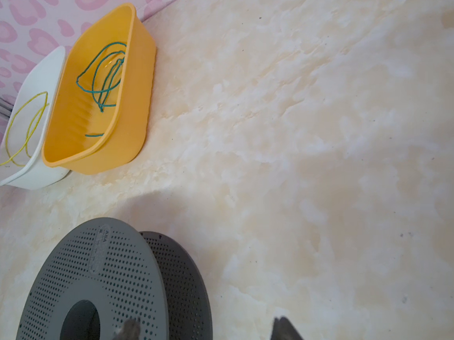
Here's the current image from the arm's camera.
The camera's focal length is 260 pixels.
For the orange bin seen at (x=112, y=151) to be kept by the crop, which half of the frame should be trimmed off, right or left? right
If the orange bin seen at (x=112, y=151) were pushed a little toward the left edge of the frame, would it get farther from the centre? yes
